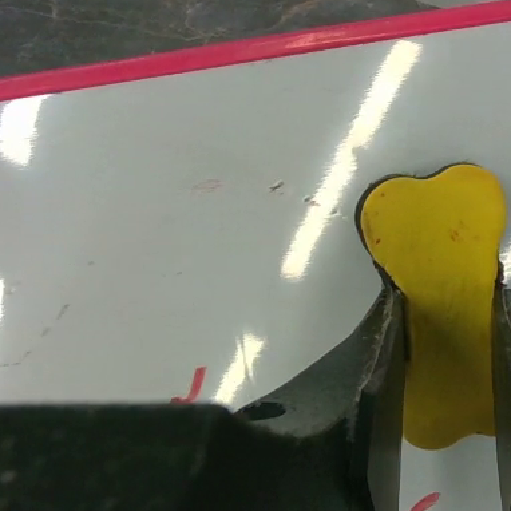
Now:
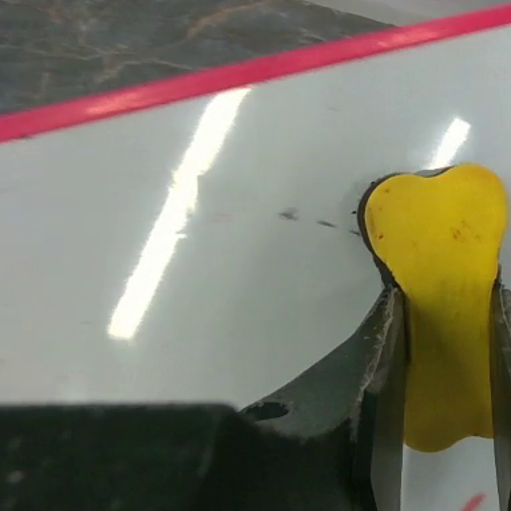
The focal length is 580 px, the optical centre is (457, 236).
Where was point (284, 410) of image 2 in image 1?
on the gripper
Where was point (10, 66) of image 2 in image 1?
[124, 43]
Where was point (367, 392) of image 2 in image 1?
on the gripper
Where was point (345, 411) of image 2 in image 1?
on the gripper
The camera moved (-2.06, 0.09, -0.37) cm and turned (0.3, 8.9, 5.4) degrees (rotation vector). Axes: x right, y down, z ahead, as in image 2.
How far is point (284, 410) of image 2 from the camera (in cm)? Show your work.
Match in image 1: it moves with the camera, so can't triangulate
Depth ~ 7.3 cm
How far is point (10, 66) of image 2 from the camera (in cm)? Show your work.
Match in image 1: (124, 43)
Lens distortion: too large to triangulate
Depth ~ 38.7 cm
